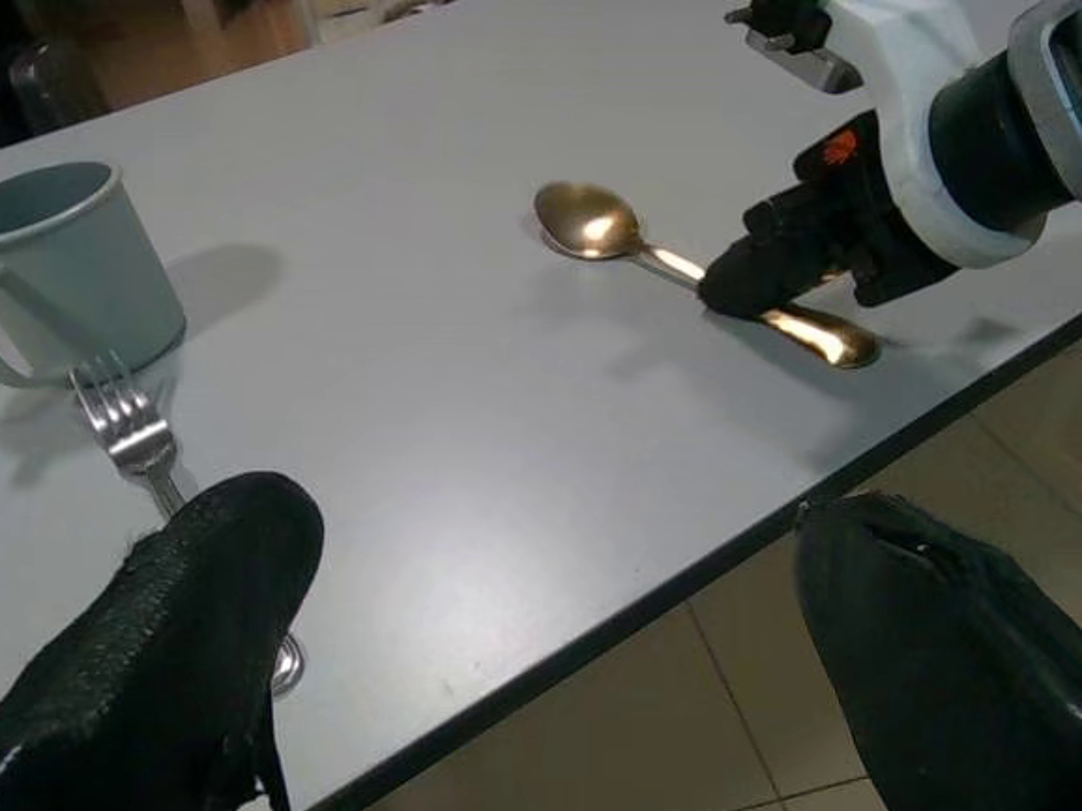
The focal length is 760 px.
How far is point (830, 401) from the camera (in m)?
0.275
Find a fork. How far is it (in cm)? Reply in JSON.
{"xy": [122, 416], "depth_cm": 32.4}
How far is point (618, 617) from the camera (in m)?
0.228
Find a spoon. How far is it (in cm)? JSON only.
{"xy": [588, 223], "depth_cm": 37.5}
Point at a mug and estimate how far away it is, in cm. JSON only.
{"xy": [53, 251], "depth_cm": 30.7}
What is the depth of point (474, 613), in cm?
23.9
